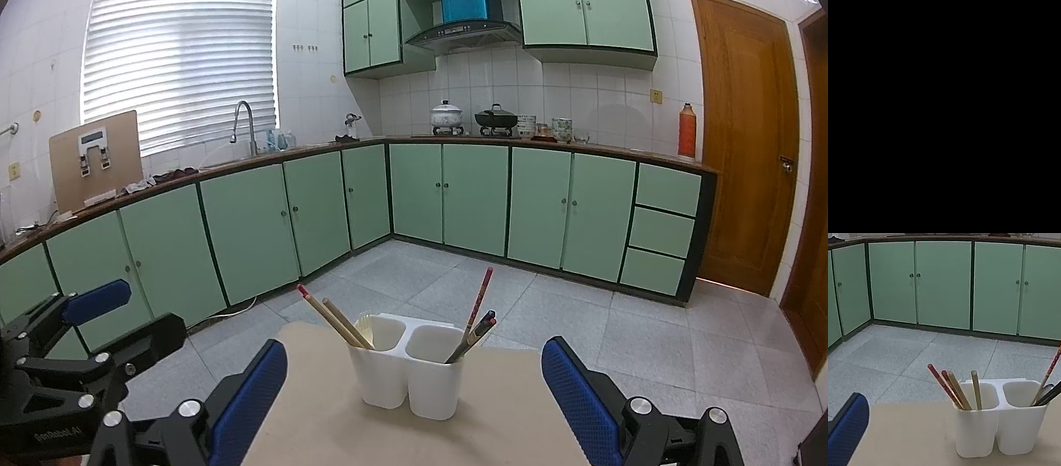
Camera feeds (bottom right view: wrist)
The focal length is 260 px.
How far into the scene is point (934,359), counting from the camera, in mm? 1762 mm
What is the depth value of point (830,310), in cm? 177.6 cm
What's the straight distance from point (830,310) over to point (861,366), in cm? 48.6 cm
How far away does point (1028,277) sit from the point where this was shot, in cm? 169.9 cm
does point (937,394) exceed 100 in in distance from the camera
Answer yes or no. no
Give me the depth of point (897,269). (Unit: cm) 204.0 cm
